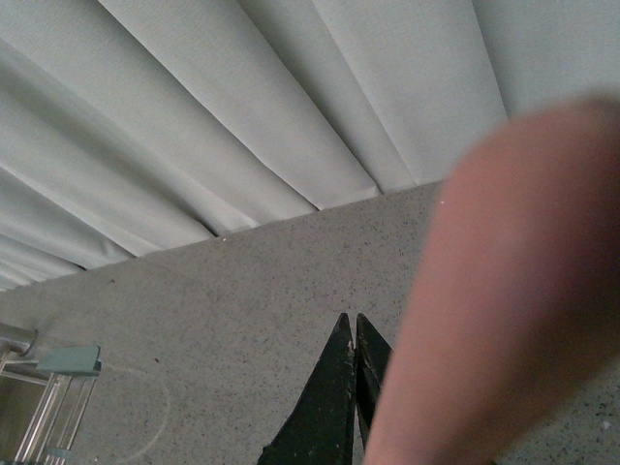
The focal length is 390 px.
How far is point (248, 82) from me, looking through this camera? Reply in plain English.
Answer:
Maybe 12.0 inches.
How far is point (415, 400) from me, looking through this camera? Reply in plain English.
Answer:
Maybe 2.7 inches.
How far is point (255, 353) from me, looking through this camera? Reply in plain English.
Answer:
Maybe 16.6 inches.
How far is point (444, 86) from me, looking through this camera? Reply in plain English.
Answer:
Maybe 11.4 inches.
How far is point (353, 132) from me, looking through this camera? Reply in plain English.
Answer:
Maybe 14.8 inches.
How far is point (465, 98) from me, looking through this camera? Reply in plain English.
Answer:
Maybe 11.8 inches.
